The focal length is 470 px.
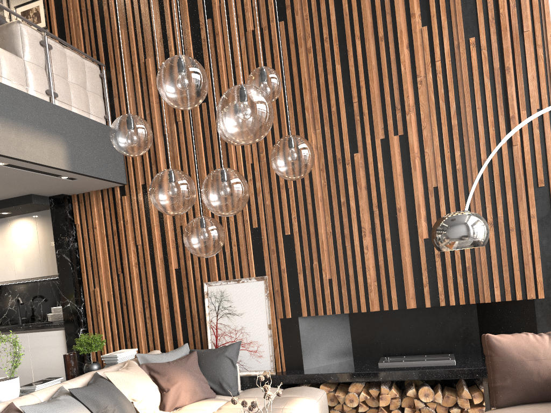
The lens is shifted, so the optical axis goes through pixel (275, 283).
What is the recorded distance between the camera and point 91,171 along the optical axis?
474cm

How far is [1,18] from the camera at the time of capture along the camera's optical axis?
3975 mm

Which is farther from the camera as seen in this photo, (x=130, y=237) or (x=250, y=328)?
(x=130, y=237)

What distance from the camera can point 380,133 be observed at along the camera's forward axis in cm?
442

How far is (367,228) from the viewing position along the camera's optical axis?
4.50 meters

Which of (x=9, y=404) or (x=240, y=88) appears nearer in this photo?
(x=240, y=88)

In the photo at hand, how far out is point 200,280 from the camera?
16.7 feet

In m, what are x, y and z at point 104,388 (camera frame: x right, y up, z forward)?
(-1.29, -0.80, 3.56)

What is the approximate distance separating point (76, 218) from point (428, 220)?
392 cm

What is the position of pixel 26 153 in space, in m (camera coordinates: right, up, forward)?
(-2.11, 1.10, 3.98)

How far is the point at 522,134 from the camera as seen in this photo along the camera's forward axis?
4.05 meters

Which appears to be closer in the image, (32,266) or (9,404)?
(9,404)

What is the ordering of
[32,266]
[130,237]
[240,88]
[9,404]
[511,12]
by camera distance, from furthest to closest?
1. [32,266]
2. [130,237]
3. [511,12]
4. [9,404]
5. [240,88]

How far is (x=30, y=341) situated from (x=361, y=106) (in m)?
4.63

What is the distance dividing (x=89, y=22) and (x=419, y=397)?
535cm

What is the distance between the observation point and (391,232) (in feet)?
14.6

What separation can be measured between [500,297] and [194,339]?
3.08 m

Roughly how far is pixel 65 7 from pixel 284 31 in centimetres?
271

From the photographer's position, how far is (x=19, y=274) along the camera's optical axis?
5945 mm

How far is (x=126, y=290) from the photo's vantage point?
17.6 feet

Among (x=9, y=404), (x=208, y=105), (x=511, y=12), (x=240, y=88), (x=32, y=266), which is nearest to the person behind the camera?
(x=240, y=88)

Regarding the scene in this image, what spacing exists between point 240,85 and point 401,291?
9.90 ft

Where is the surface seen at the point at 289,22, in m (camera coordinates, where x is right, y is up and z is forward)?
(0.13, 2.55, 4.62)
